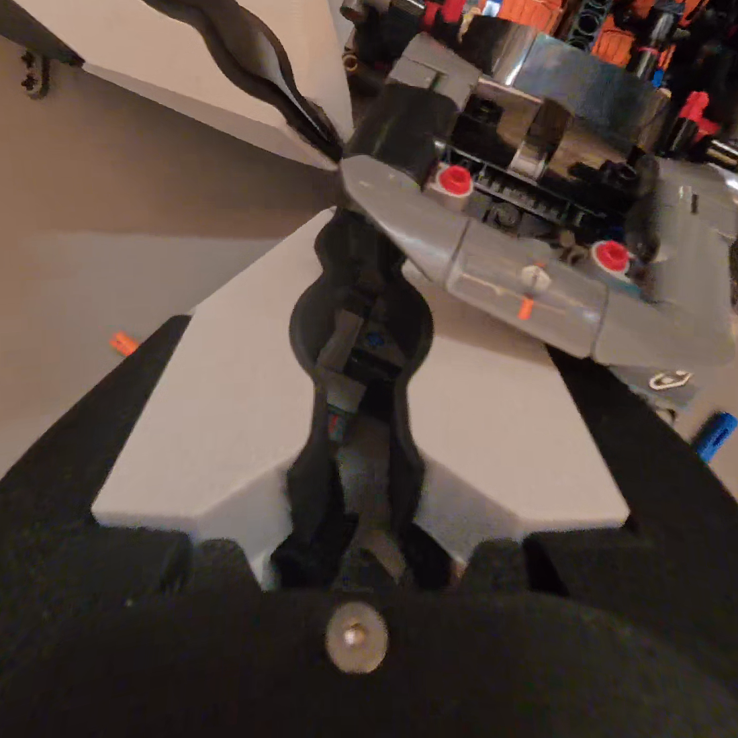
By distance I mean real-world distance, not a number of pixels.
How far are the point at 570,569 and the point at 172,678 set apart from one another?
1.60 inches

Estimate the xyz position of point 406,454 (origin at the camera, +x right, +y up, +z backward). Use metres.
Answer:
(0.005, -0.010, -0.075)

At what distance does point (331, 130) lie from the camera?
0.130 m

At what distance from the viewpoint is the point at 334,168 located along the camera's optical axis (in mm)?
141

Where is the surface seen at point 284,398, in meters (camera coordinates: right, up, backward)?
(-0.012, -0.003, -0.081)

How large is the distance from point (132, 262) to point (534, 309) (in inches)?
4.97

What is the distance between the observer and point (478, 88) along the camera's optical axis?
0.121 m

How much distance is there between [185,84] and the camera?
11.1cm

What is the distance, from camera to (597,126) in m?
0.123

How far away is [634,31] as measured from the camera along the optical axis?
13.2 centimetres

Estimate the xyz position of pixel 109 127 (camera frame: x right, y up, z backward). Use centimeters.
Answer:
(-8.1, 7.6, -15.6)

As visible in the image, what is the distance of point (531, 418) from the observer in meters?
0.079

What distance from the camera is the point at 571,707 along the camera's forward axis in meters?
0.052

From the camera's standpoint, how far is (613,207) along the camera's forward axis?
0.411 feet

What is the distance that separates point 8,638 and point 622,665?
0.188ft
